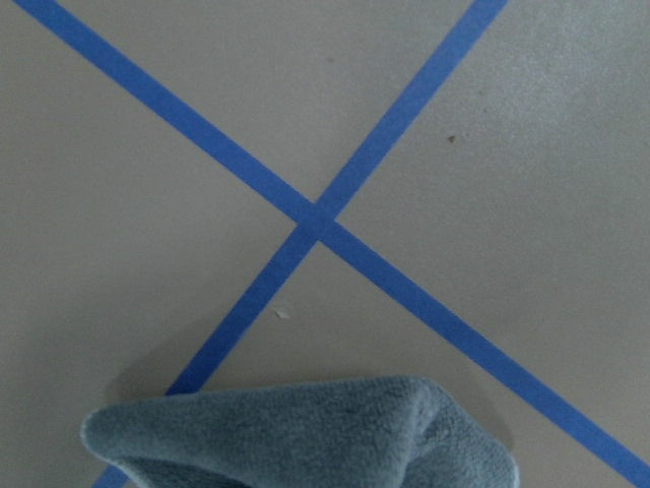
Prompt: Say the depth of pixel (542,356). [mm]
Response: 185 millimeters

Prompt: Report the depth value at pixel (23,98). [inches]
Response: 7.1 inches

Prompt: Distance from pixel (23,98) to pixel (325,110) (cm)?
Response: 11.6 centimeters

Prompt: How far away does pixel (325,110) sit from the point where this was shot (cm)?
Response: 17.8 centimeters

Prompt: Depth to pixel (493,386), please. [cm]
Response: 18.7 centimeters

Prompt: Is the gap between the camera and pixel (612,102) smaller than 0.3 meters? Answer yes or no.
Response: yes

